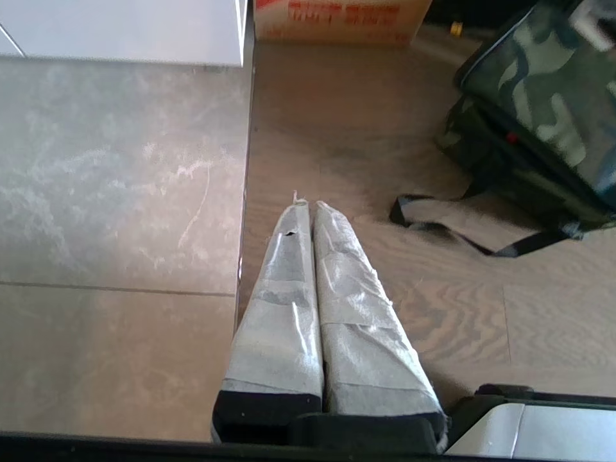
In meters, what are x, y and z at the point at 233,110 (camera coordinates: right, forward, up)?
(-0.136, 0.755, 0.222)

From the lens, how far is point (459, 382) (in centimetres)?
66.4

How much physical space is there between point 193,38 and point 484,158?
48.8cm

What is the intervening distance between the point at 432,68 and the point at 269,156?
37.0 centimetres

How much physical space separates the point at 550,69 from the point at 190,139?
0.575 metres

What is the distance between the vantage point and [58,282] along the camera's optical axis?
2.091 ft

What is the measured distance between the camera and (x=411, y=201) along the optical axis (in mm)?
735

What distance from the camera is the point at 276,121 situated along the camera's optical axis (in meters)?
0.759

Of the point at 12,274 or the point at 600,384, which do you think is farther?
the point at 600,384

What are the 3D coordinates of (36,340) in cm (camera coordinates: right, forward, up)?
(-42.7, 61.1, -17.2)

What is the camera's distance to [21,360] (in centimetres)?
60.1

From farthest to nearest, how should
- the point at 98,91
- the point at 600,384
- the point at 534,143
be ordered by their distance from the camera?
the point at 98,91 > the point at 600,384 > the point at 534,143

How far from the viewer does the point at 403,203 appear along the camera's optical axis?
729 mm

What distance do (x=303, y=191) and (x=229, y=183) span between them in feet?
0.428

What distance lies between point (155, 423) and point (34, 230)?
0.377 metres

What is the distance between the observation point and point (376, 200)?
73.5cm

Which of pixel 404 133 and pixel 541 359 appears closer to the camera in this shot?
pixel 541 359

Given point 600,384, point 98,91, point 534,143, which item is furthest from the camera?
point 98,91

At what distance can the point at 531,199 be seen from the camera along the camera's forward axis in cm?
68.0

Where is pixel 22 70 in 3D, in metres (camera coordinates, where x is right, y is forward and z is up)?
(-0.538, 0.736, 0.304)

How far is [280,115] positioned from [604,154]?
0.499 meters

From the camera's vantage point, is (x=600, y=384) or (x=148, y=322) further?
(x=600, y=384)

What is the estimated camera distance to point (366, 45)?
822mm
